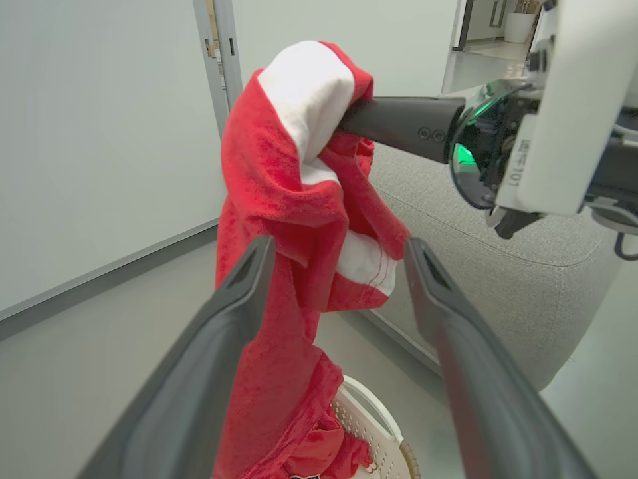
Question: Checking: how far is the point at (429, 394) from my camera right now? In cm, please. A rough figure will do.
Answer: 59cm

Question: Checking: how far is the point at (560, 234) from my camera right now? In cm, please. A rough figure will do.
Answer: 40cm

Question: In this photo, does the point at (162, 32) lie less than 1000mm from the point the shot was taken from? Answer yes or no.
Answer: yes

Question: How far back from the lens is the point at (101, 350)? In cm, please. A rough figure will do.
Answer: 68cm

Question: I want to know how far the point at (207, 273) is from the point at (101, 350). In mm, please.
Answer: 292mm

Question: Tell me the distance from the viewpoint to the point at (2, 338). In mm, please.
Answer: 697mm

